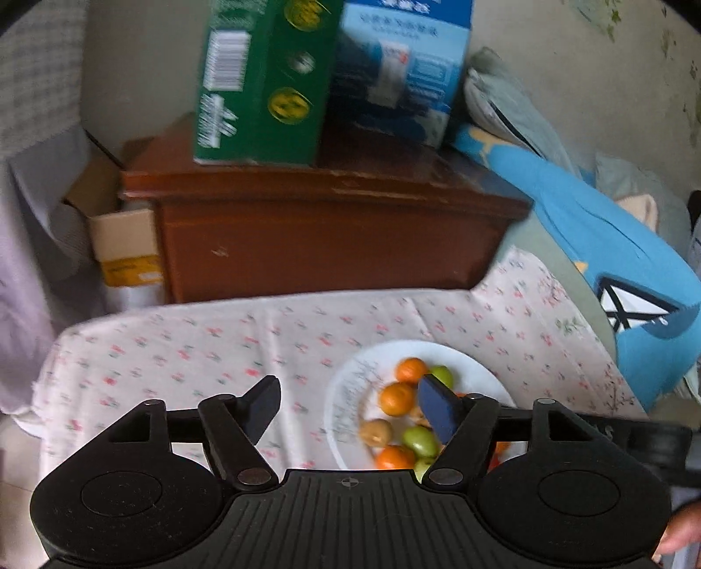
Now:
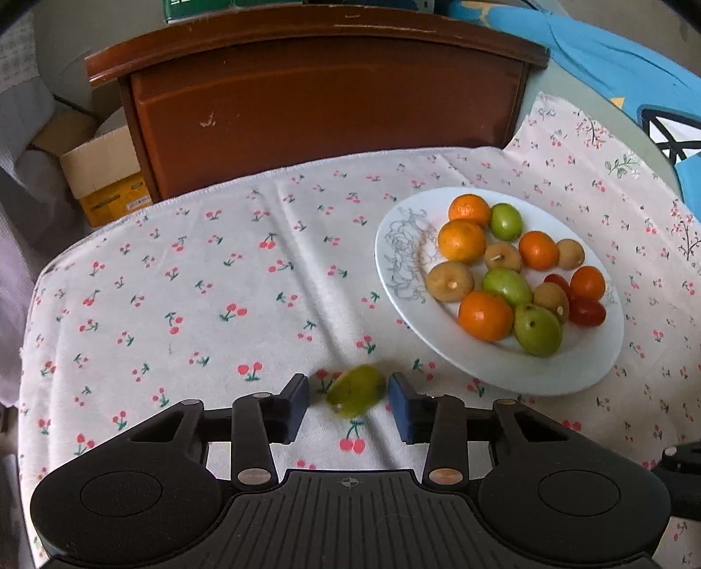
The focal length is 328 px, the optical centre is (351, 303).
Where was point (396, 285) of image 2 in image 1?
[337, 429]
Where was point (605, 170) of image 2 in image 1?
[555, 327]
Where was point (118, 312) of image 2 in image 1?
[133, 398]
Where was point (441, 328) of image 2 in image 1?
[362, 466]
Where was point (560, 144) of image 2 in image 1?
[521, 295]
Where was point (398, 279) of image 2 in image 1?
[339, 425]
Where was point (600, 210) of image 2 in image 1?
[543, 360]
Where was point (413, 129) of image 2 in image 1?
[391, 274]
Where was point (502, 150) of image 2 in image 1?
[470, 292]
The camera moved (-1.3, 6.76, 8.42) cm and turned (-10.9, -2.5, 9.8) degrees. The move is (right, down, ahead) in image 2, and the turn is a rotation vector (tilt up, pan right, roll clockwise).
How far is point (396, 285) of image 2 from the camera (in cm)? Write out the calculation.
In image 1: (337, 429)
Lens distortion: too large to triangulate
Estimated depth ≈ 19.9 cm
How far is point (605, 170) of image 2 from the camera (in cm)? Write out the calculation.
In image 1: (555, 327)
Lens distortion: too large to triangulate
Estimated depth ≈ 26.4 cm
